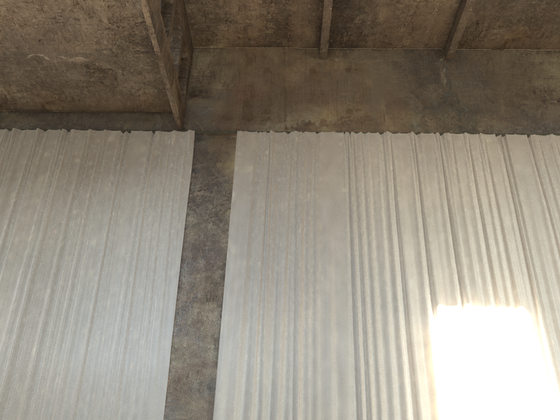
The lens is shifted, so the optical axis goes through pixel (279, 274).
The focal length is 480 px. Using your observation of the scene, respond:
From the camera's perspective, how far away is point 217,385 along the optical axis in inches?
344

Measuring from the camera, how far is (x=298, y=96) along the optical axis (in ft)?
38.6

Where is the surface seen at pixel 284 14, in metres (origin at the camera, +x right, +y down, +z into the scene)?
(0.10, -6.27, 11.57)

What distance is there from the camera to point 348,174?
10628mm

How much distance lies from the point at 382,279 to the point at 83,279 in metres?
5.97

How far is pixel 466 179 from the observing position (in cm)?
1055

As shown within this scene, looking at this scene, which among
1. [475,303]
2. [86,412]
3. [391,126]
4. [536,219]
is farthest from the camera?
[391,126]

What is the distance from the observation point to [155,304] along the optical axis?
30.9 ft

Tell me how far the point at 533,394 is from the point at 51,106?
12088 mm

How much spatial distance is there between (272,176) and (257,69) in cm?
341

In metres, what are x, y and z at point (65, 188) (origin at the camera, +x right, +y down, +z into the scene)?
(-4.70, -1.89, 10.52)

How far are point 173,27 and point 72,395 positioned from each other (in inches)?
329

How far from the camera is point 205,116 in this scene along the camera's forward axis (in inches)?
454

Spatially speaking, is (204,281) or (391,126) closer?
(204,281)

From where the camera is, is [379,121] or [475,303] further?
[379,121]

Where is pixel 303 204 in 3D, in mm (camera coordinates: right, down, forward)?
(511, -1518, 10314)

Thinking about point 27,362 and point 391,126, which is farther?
point 391,126

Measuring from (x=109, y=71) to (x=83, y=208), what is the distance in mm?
3053

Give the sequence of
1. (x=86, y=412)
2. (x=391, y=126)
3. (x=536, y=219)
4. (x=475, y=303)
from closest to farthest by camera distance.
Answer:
(x=86, y=412), (x=475, y=303), (x=536, y=219), (x=391, y=126)

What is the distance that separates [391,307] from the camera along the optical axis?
30.7 feet

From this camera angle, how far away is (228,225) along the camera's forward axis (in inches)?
406

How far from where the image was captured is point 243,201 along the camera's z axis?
10.4 meters

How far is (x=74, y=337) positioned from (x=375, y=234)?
6316 millimetres
